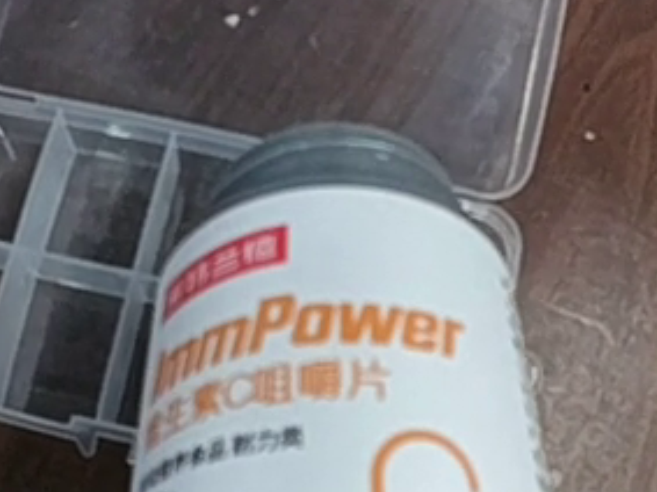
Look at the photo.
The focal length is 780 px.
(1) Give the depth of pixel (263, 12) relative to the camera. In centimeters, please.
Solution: roughly 19.0 cm
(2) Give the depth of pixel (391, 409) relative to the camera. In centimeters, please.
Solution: roughly 7.3 cm
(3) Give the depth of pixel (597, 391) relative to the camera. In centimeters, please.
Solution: roughly 17.2 cm
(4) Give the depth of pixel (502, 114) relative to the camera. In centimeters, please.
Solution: roughly 18.7 cm
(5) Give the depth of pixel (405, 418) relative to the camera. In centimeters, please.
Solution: roughly 7.2 cm
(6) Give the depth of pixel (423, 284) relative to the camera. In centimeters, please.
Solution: roughly 8.4 cm
